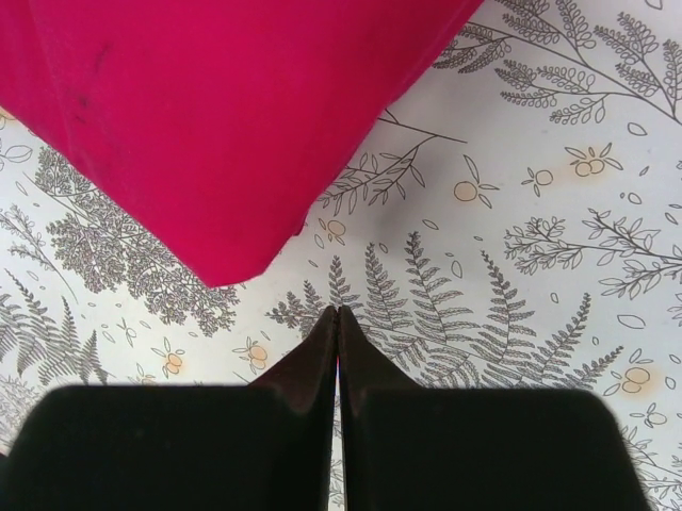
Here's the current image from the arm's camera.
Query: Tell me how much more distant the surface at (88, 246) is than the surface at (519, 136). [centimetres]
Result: 8.6 cm
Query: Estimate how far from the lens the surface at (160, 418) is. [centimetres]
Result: 3.3 cm
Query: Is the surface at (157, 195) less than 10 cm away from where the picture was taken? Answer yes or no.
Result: no
